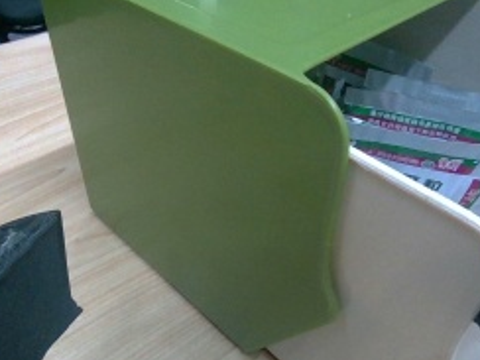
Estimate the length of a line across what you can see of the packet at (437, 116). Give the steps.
Actual size ≈ 1.4 cm
Edges: (433, 137), (440, 104)
Size in the image = √((440 − 433)² + (137 − 104)²) = 34 px
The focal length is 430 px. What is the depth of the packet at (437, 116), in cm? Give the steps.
Depth = focal length × actual size / size in the image = 430 × 1.4 / 34 = 17.7 cm
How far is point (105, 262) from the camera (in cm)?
21.6
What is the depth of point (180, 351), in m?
0.18
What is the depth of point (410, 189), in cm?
8.0
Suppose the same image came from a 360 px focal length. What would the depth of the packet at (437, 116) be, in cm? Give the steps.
Depth = focal length × actual size / size in the image = 360 × 1.4 / 34 = 14.8 cm
